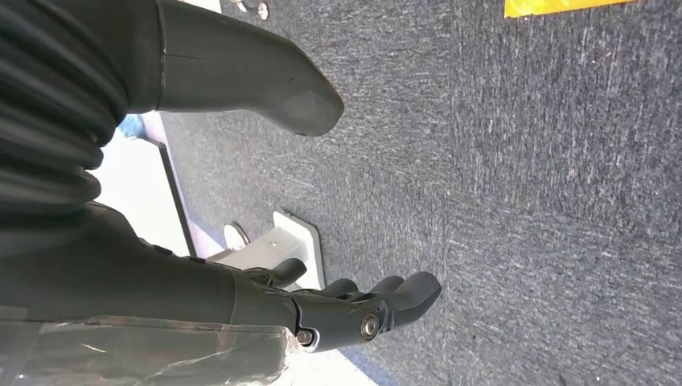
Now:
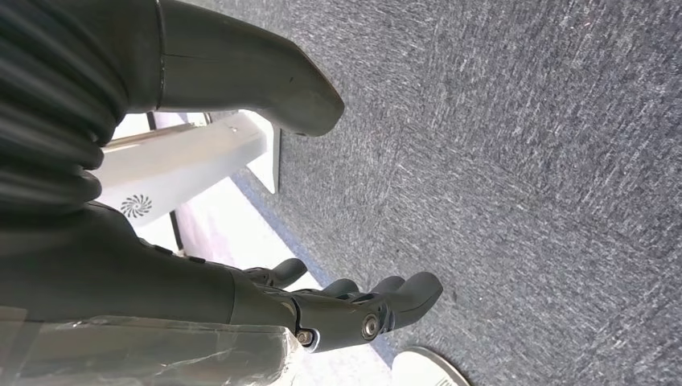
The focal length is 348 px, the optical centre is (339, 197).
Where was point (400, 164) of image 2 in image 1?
[452, 239]
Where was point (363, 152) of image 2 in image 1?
[409, 236]
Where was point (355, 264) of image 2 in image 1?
[428, 364]
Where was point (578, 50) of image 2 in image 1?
[609, 79]
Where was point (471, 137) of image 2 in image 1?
[522, 193]
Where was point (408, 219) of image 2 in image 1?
[476, 297]
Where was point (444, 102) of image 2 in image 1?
[481, 165]
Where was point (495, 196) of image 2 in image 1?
[572, 249]
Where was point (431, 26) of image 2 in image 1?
[447, 100]
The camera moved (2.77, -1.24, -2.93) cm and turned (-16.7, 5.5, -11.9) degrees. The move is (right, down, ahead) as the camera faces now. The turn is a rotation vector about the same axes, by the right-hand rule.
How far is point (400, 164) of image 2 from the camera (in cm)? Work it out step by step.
Match in image 1: (452, 239)
Lens distortion: small
Corrected for the turn = (452, 239) rotated by (16.7, -5.5, 11.9) degrees = (416, 156)
Disparity in x = 416 - 400 = 16 px
Pixels from centre = 416 - 339 = 77 px
Depth = (focal length · move right - pixels from centre · move ahead) / disparity = (348 · 2.77 - 77 · (-2.93)) / 16 = (963.96 - (-225.61)) / 16 = 1189.57 / 16 = 74.3 cm
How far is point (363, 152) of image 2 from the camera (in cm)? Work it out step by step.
Match in image 1: (409, 236)
Lens distortion: small
Corrected for the turn = (409, 236) rotated by (16.7, -5.5, 11.9) degrees = (376, 145)
Disparity in x = 376 - 363 = 13 px
Pixels from centre = 376 - 339 = 37 px
Depth = (focal length · move right - pixels from centre · move ahead) / disparity = (348 · 2.77 - 37 · (-2.93)) / 13 = (963.96 - (-108.41)) / 13 = 1072.37 / 13 = 82.5 cm
